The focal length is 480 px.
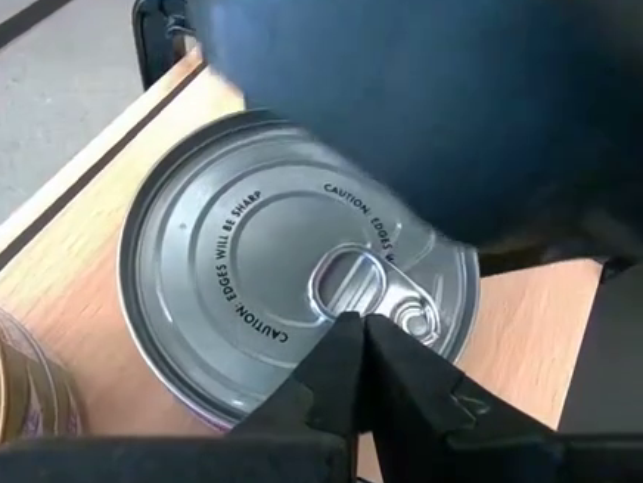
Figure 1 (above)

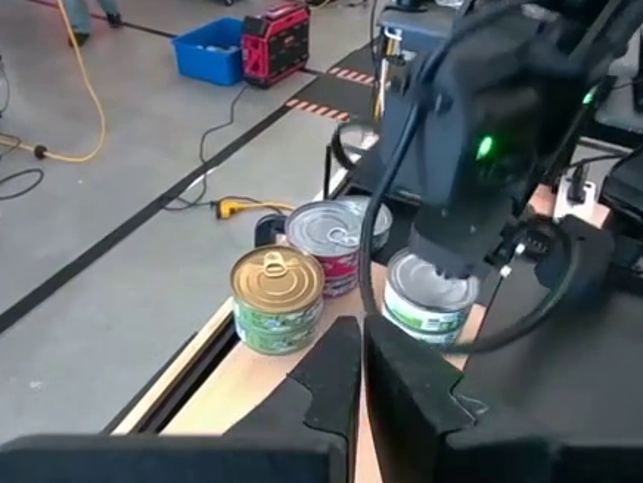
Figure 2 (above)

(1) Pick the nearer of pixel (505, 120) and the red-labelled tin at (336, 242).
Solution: pixel (505, 120)
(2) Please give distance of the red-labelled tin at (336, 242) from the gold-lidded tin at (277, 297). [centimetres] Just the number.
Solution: 9
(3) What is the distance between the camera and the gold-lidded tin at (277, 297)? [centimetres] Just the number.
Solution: 41
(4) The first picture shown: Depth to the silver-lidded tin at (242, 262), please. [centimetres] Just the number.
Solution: 13
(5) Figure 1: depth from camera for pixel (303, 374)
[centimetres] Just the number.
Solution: 7
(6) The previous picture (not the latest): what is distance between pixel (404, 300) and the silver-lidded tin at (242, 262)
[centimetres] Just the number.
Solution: 5
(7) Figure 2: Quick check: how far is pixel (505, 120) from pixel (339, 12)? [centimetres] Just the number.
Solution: 393
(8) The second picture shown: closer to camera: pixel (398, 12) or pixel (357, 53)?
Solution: pixel (398, 12)
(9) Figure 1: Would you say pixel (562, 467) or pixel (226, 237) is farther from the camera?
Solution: pixel (226, 237)
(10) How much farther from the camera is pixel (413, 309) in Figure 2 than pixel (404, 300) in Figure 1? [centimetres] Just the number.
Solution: 29
